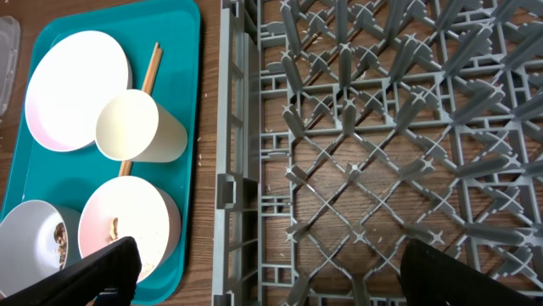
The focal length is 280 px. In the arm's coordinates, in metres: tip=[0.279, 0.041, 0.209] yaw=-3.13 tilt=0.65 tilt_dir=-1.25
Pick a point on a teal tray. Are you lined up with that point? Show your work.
Teal tray: pixel (57, 178)
Where the gripper would land if lowered straight down: (314, 220)
Offset right in the image ≈ -0.376 m
Offset up in the image ≈ 0.052 m
Image right, in the arm's axes = (cos(yaw), sin(yaw)) = (cos(-3.13), sin(-3.13)) = (-1.000, -0.012)
Image up, in the arm's axes = (-sin(yaw), cos(yaw)) = (0.012, -1.000)
Move = offset right · image right + offset up · image up = -0.376 · (-1.000, -0.012) + 0.052 · (0.012, -1.000) = (0.377, -0.047) m
Goal = tip + move = (0.279, 0.041) + (0.377, -0.047) = (0.656, -0.006) m
Distance to move = √(0.377² + (-0.047)²) = 0.380 m
Lined up (within 0.02 m)? 0.380 ≥ 0.02, so no
